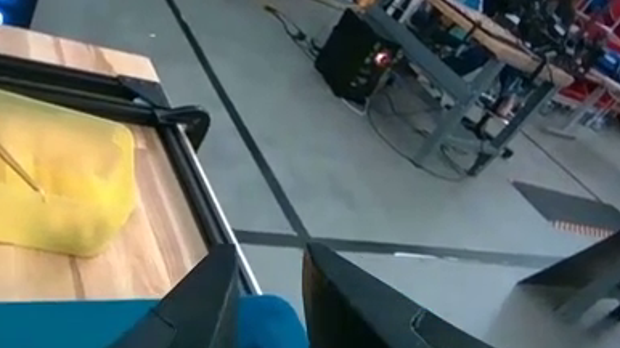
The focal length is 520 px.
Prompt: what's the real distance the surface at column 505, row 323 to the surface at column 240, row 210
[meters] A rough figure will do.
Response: 1.3 m

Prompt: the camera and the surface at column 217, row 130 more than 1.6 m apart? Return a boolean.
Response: True

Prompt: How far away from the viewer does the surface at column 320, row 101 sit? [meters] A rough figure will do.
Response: 3.4 m

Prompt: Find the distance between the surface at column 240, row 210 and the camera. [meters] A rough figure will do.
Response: 2.1 m

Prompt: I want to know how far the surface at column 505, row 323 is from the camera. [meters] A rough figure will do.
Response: 2.4 m

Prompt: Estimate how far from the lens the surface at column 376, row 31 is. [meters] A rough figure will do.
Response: 3.5 m

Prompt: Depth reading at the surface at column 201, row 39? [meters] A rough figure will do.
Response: 3.3 m

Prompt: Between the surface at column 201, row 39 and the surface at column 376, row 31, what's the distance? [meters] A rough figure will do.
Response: 1.1 m

